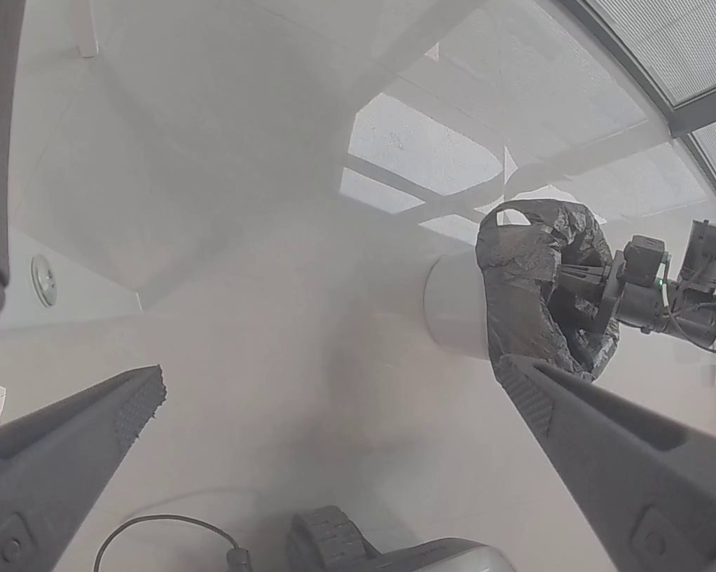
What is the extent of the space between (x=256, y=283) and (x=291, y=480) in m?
0.28

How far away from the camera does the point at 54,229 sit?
0.35m

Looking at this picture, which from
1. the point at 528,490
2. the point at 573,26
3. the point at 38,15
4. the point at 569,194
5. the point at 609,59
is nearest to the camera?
the point at 38,15

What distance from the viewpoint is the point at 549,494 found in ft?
2.57

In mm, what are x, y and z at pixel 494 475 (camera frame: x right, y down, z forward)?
(270, 386, 691)

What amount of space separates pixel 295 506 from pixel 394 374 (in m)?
0.24

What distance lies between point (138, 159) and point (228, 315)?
241 mm

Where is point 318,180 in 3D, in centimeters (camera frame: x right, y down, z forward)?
(-6.0, -15.9, 53.3)

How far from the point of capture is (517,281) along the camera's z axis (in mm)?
400

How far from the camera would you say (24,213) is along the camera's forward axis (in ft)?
1.10

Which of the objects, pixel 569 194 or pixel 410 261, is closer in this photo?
pixel 410 261

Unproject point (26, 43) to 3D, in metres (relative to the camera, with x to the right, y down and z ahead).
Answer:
(-0.478, -0.315, 0.307)

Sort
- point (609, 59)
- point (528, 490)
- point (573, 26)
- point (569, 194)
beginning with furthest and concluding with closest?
1. point (609, 59)
2. point (573, 26)
3. point (569, 194)
4. point (528, 490)

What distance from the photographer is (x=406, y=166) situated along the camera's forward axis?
617 mm

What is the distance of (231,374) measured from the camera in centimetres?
46.5

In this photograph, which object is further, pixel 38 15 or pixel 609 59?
pixel 609 59

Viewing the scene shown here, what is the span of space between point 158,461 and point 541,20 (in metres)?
1.53

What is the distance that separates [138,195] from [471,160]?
61.6 centimetres

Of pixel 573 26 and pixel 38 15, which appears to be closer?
pixel 38 15

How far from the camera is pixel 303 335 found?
515mm

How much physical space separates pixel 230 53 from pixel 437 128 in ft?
1.36

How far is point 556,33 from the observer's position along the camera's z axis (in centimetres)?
99.6

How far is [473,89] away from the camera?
0.73m
